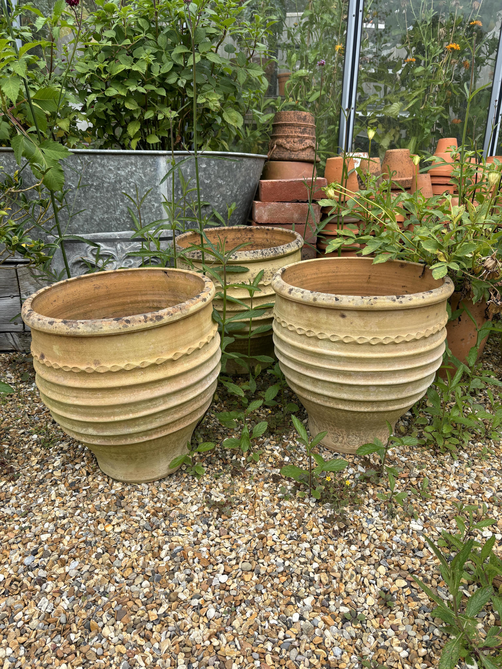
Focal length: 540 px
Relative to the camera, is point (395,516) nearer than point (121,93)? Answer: yes
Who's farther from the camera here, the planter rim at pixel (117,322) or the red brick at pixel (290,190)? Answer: red brick
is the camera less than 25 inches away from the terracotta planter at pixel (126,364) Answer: no
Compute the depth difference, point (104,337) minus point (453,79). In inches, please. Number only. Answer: -47.2
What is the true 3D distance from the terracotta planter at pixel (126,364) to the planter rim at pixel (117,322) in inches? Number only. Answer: 3.4
